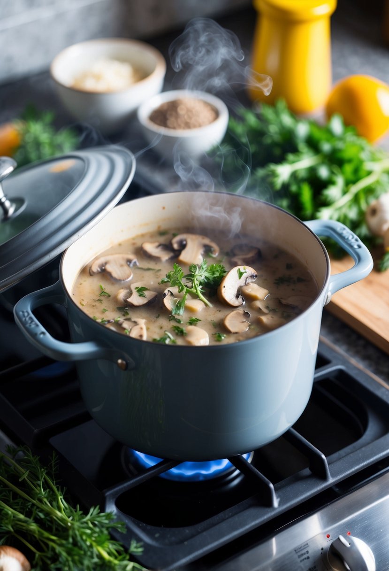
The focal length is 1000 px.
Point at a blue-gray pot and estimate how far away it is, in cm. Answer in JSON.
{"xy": [208, 374], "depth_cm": 74.7}
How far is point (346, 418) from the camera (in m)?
0.917
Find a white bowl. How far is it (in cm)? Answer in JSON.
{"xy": [107, 102], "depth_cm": 128.9}
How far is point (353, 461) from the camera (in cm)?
84.2
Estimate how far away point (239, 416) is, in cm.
77.8
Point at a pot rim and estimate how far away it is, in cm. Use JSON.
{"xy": [212, 346], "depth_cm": 72.8}
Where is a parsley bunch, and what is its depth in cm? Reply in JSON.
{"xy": [194, 282], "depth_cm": 86.4}
